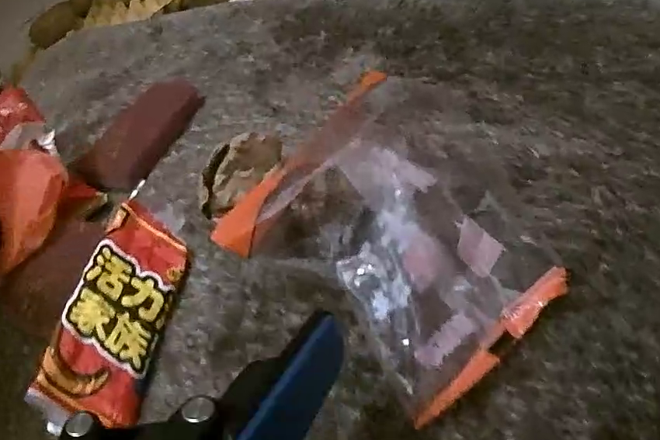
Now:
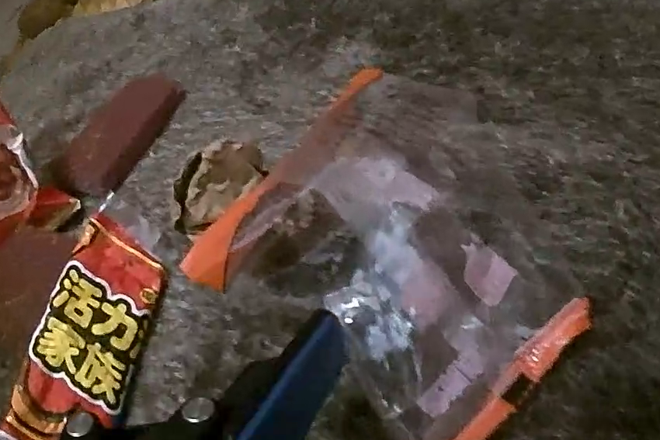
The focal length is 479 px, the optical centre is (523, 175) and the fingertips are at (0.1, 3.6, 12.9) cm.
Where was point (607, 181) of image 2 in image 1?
[586, 171]
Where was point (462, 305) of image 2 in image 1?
[455, 271]
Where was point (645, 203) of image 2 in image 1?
[620, 190]
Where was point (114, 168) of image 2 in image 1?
[138, 165]
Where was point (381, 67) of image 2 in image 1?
[385, 72]
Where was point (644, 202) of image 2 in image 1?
[619, 188]
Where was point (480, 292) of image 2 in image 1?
[471, 264]
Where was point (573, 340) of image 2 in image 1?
[551, 302]
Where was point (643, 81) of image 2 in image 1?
[623, 85]
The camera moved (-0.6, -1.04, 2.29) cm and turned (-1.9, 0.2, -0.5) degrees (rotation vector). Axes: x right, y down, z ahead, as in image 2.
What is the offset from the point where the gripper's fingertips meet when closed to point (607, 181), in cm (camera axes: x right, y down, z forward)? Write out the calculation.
In image 1: (586, 171)
Lens distortion: small
Corrected for the turn = (586, 171) rotated by (1.9, -0.2, 0.5) degrees = (584, 156)
Disparity in y = 156 - 181 = -25 px
Pixels from centre = 156 - 175 = -19 px
Depth = (focal length · move down - pixels from centre · move ahead) / disparity = (479 · (-1.04) - (-19) · 2.29) / (-25) = (-498.16 - (-43.51)) / (-25) = -454.65 / (-25) = 18.2 cm
Right of the camera = (x - centre x) · depth / focal length = (607 - 523) · 18.2 / 479 = 3.2 cm
Down from the camera = (y - centre y) · depth / focal length = (181 - 175) · 18.2 / 479 = 0.2 cm
Offset = (right, down, depth) - fingertips = (3.2, 0.2, 18.2) - (0.1, 3.6, 12.9) = (3.1, -3.4, 5.3) cm
Would closing now pinch that exact spot? no
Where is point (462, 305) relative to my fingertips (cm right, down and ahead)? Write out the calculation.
In image 1: (455, 271)
Lens distortion: small
Corrected for the turn = (455, 271) rotated by (1.9, -0.2, 0.5) degrees = (453, 254)
Disparity in y = 254 - 305 = -51 px
Pixels from centre = 254 - 175 = 79 px
Depth = (focal length · move down - pixels from centre · move ahead) / disparity = (479 · (-1.04) - 79 · 2.29) / (-51) = (-498.16 - 180.91) / (-51) = -679.07 / (-51) = 13.3 cm
Right of the camera = (x - centre x) · depth / focal length = (462 - 523) · 13.3 / 479 = -1.7 cm
Down from the camera = (y - centre y) · depth / focal length = (305 - 175) · 13.3 / 479 = 3.6 cm
Offset = (right, down, depth) - fingertips = (-1.7, 3.6, 13.3) - (0.1, 3.6, 12.9) = (-1.8, 0.0, 0.4) cm
Would closing now pinch that exact spot? yes
